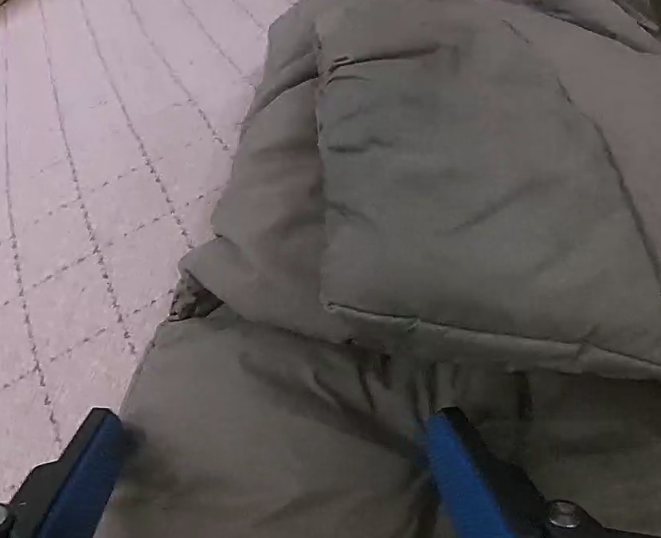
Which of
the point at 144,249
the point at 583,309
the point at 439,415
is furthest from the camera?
the point at 144,249

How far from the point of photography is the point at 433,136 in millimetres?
102

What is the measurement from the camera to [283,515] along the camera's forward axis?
95 millimetres

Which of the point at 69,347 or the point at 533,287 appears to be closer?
the point at 533,287

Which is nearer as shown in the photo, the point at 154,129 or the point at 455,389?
the point at 455,389

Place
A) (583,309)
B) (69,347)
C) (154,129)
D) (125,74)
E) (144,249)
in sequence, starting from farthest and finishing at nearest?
(125,74), (154,129), (144,249), (69,347), (583,309)

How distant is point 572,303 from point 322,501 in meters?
0.065

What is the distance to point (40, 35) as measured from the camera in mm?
295

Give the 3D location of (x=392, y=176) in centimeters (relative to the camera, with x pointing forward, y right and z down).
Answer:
(9.8, 1.3, -1.9)

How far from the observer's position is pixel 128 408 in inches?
4.51

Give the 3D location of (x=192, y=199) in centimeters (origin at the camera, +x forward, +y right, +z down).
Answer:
(19.0, -5.5, -2.8)

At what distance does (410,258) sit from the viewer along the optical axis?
0.087 metres

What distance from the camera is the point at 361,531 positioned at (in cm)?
9.4

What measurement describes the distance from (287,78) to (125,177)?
8.8 centimetres

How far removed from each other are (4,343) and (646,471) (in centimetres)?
20.7

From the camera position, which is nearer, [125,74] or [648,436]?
[648,436]

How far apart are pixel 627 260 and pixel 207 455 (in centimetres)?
10.0

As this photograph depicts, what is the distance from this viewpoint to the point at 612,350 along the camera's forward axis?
7.9cm

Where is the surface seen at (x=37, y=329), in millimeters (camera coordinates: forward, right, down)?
(151, -103, 21)

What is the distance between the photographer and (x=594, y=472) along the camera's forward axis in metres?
0.102

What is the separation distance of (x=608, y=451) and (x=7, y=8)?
0.520 metres

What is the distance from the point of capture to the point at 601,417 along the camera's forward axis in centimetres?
11.1

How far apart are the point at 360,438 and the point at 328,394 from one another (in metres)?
0.013
